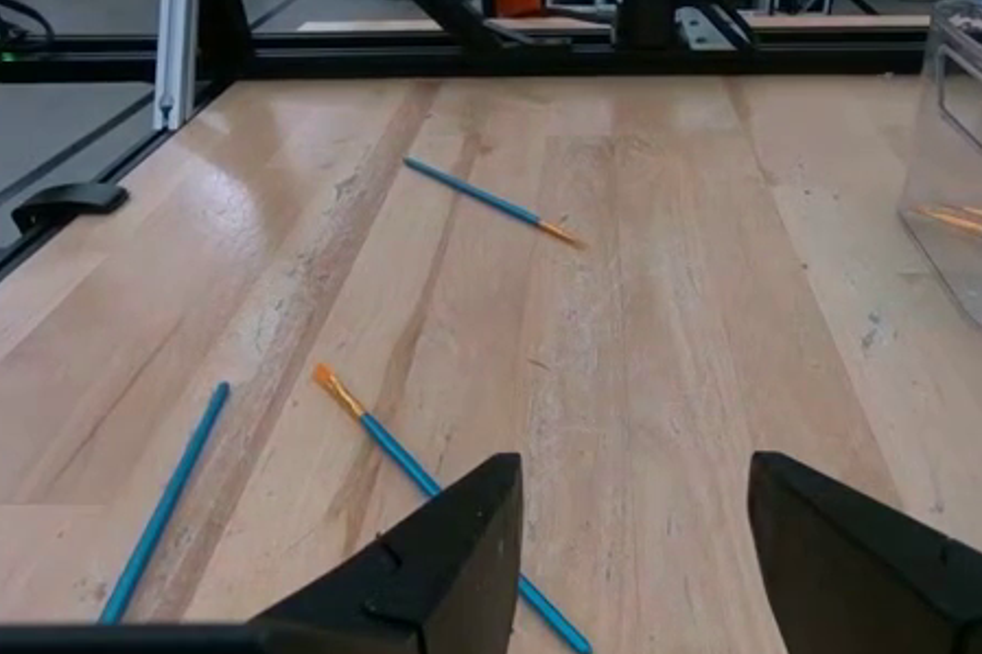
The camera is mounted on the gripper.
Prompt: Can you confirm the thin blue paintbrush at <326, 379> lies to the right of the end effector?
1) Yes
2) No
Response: 2

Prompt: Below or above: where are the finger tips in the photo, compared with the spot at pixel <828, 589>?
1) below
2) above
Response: 2

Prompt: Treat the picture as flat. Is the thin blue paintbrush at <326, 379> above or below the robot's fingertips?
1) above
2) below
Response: 1

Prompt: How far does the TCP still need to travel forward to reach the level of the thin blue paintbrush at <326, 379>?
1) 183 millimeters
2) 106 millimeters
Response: 1

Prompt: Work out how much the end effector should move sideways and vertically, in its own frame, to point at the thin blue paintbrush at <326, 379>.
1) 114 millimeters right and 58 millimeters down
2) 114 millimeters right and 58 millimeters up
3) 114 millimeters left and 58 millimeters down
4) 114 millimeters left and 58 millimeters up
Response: 3

